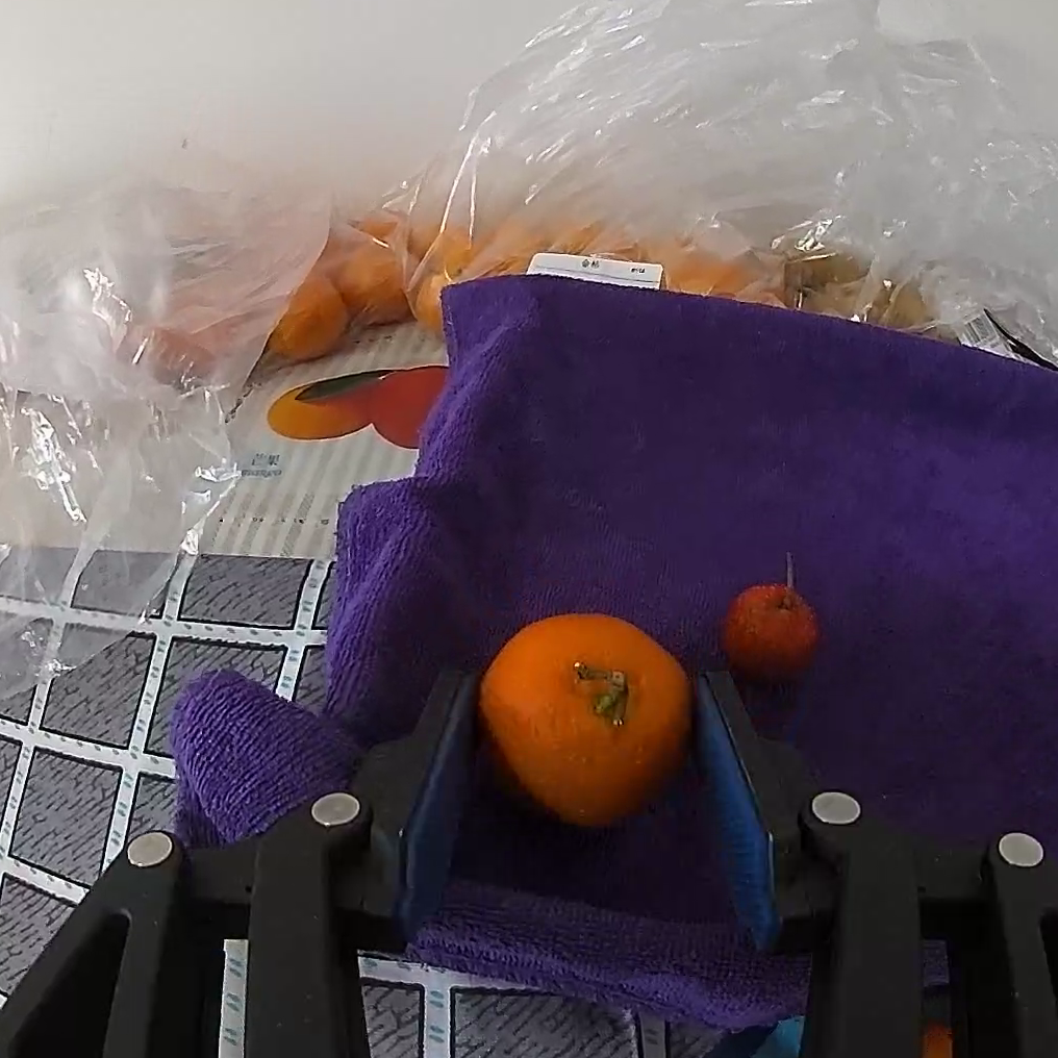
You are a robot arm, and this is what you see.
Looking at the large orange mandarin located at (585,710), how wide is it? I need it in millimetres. roughly 37 millimetres
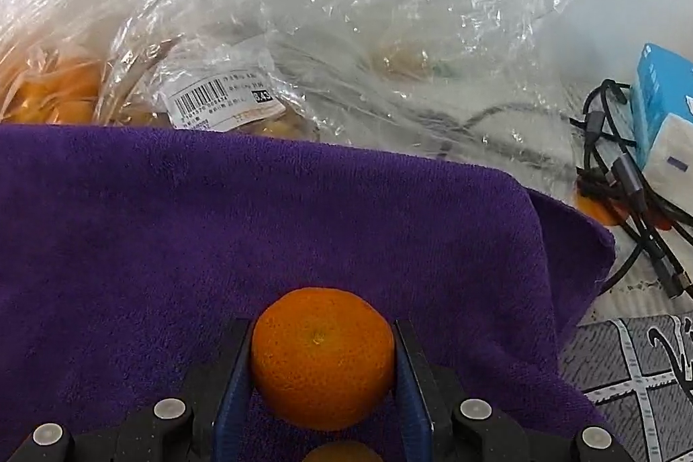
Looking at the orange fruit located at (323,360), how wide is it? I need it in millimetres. roughly 37 millimetres
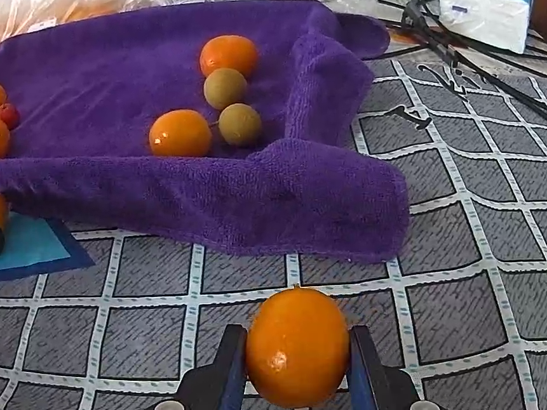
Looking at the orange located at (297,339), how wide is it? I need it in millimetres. roughly 29 millimetres
